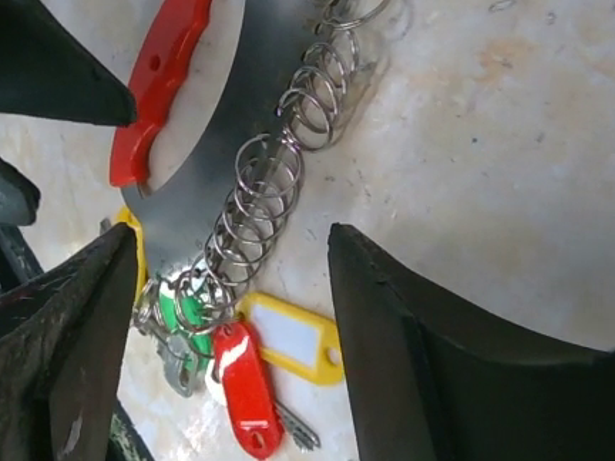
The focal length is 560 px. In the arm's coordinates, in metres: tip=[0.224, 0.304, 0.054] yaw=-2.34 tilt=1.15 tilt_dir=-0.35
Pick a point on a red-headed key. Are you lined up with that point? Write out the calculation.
Red-headed key: pixel (258, 430)
Going straight down, the gripper lands at: (328, 232)
Offset right in the picture ≈ -0.029 m
Offset up in the picture ≈ -0.069 m
Picture right, in the arm's axes = (cos(yaw), sin(yaw)) = (cos(-2.34), sin(-2.34)) = (-0.696, -0.718)
Picture up, in the arm's axes = (-sin(yaw), cos(yaw)) = (0.718, -0.696)
Move = offset right × picture right + offset up × picture up = -0.029 × (-0.696, -0.718) + (-0.069) × (0.718, -0.696) = (-0.029, 0.069) m
New position = tip + move = (0.224, 0.304) + (-0.029, 0.069) = (0.195, 0.373) m
Distance to move = √((-0.029)² + 0.069²) = 0.075 m
Lined up (within 0.02 m)? 0.075 ≥ 0.02, so no
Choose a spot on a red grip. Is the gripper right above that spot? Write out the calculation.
Red grip: pixel (182, 19)
Going straight down, the gripper lands at: (328, 232)
Offset right in the picture ≈ -0.063 m
Offset up in the picture ≈ 0.085 m
Picture right, in the arm's axes = (cos(yaw), sin(yaw)) = (cos(-2.34), sin(-2.34)) = (-0.696, -0.718)
Picture up, in the arm's axes = (-sin(yaw), cos(yaw)) = (0.718, -0.696)
Move = offset right × picture right + offset up × picture up = -0.063 × (-0.696, -0.718) + 0.085 × (0.718, -0.696) = (0.105, -0.014) m
New position = tip + move = (0.224, 0.304) + (0.105, -0.014) = (0.329, 0.290) m
Distance to move = √(0.105² + (-0.014)²) = 0.106 m
Lined up (within 0.02 m)? 0.106 ≥ 0.02, so no
